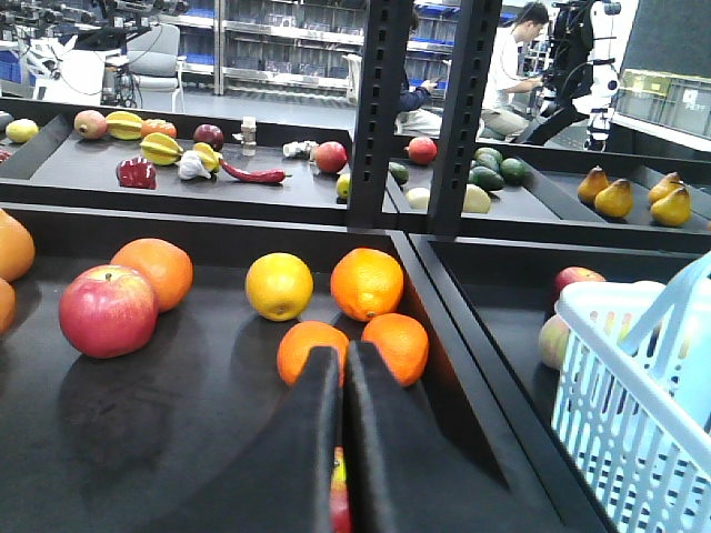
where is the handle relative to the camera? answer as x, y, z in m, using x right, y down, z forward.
0.217, 0.032, 0.357
